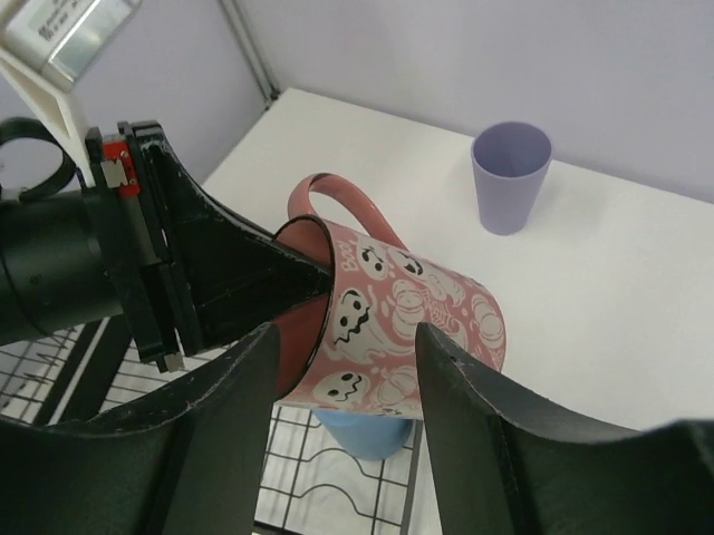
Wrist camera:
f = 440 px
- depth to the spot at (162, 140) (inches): 6
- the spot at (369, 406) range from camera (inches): 7
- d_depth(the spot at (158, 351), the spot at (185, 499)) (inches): 5
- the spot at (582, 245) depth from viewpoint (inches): 21
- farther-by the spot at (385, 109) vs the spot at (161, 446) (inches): 26
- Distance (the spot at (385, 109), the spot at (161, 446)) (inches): 29
